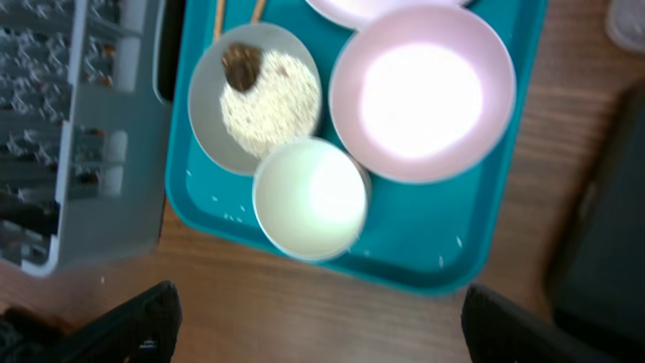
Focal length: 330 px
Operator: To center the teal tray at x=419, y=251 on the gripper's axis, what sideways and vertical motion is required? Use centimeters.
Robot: 8.1 to the right; 9.4 down
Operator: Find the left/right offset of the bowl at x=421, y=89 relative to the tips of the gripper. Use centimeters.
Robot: 7.8 to the right
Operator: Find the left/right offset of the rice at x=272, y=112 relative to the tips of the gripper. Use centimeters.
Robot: 4.3 to the left
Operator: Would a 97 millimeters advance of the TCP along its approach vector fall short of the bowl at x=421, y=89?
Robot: yes
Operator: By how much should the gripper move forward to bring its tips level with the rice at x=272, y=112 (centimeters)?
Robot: 21.5
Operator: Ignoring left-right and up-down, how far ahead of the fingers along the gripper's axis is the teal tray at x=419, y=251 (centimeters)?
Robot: 14.9
